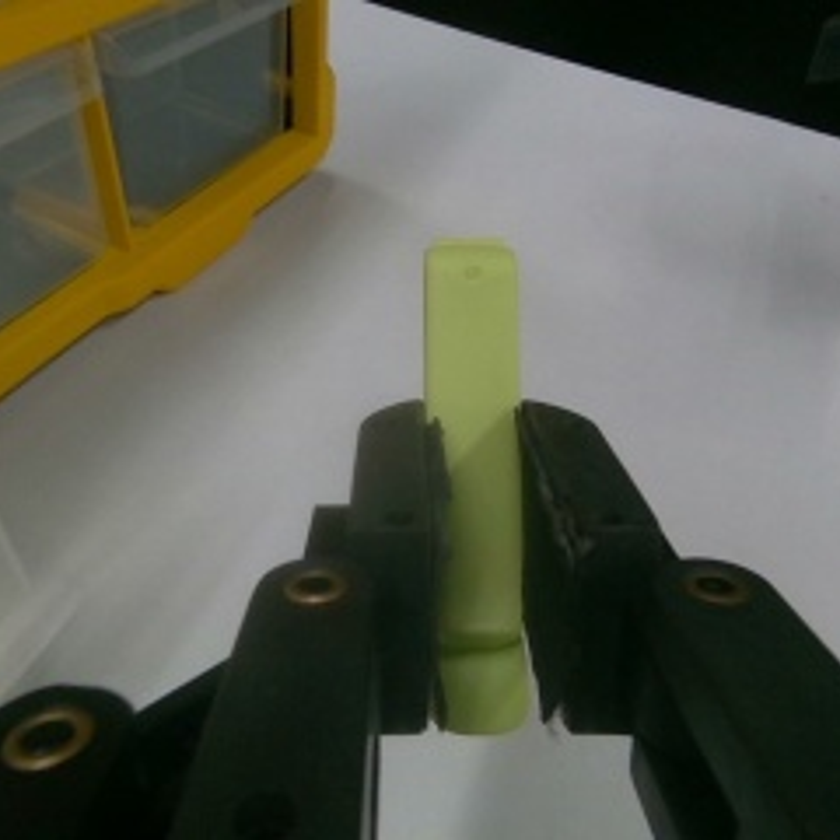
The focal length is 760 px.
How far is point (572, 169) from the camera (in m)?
0.421
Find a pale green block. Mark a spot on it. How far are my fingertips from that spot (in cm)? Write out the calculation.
Where the fingertips would meet: at (468, 463), depth ≈ 11.2 cm
Pale green block: at (474, 372), depth ≈ 9.0 cm
Ahead = object depth − fingertip depth = 9.0 − 11.2 = -2.2 cm
Right of the fingertips ≈ -0.1 cm
Down from the fingertips ≈ -1.2 cm
Total distance = √(ahead² + right² + down²) = √((-2.2)² + (-0.1)² + (-1.2)²) = 2.5 cm
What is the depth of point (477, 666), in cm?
8.5
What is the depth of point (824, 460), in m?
0.294
